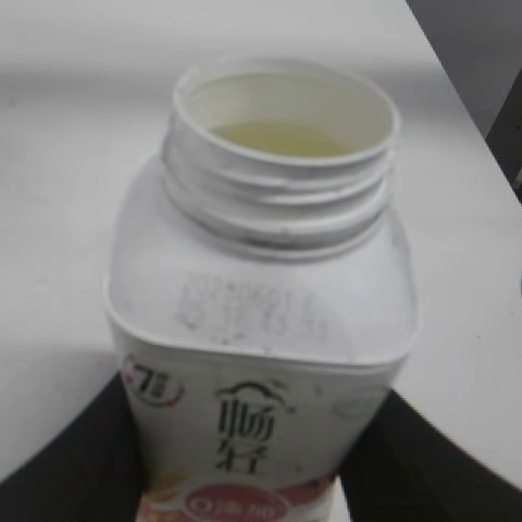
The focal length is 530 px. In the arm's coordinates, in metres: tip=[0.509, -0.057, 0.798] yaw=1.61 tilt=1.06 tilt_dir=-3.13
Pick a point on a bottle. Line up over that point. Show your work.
Bottle: pixel (265, 325)
Where the gripper would land: (234, 468)
Error right in the picture ≈ 0.000 m
Error up in the picture ≈ -0.009 m, after correcting for the viewing angle (in raw pixels, the point is above the landing spot)
Picture right, in the arm's axes = (cos(yaw), sin(yaw)) = (cos(1.61), sin(1.61)) = (-0.039, 0.999)
Picture up, in the arm's axes = (-sin(yaw), cos(yaw)) = (-0.999, -0.039)
Move = error right × picture right + error up × picture up = 0.000 × (-0.039, 0.999) + (-0.009) × (-0.999, -0.039) = (0.009, 0.000) m
New position = tip + move = (0.509, -0.057) + (0.009, 0.000) = (0.518, -0.057) m
Distance to move = √(0.009² + 0.000²) = 0.009 m
Lined up before moving (within 0.02 m)? 0.009 < 0.02, so yes
